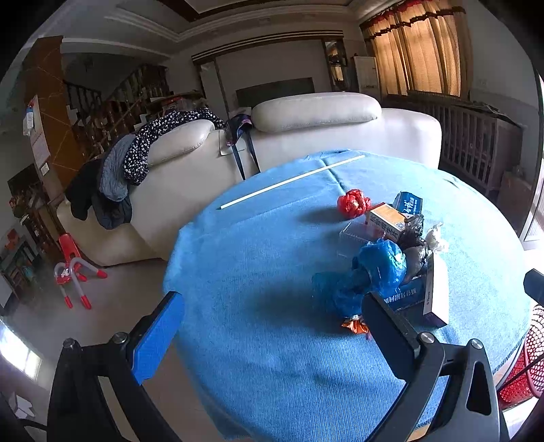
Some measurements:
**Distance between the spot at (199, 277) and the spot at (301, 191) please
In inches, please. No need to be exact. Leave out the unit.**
14

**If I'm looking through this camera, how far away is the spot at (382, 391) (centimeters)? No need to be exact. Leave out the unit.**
15

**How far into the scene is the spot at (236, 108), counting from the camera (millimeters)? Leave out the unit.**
3933

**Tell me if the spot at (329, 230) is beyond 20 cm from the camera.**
yes

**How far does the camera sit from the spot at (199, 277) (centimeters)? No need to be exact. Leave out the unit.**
36

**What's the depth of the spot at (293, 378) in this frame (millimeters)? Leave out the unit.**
195

